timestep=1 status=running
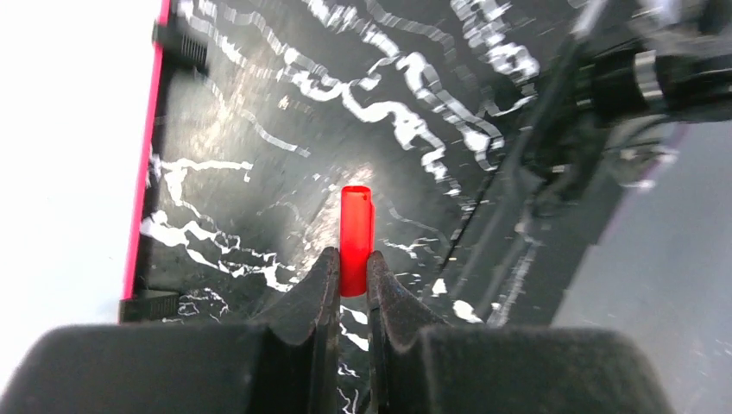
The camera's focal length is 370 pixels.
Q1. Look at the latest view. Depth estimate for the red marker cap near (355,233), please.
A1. 135 millimeters

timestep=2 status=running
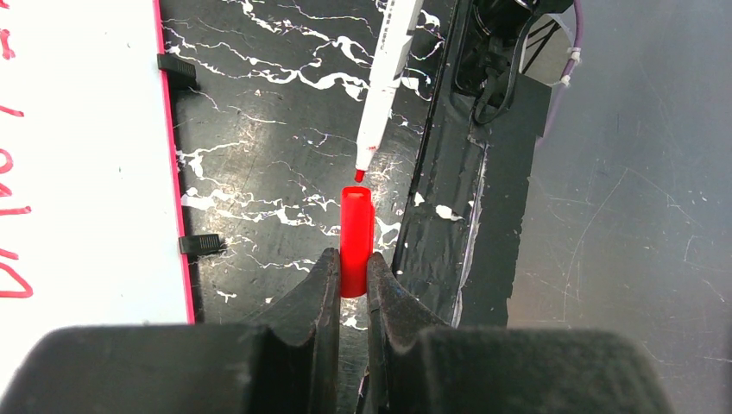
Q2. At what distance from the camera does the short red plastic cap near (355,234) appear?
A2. 136 millimeters

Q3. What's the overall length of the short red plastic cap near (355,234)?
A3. 42 millimeters

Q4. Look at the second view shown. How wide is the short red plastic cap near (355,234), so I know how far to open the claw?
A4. 12 millimeters

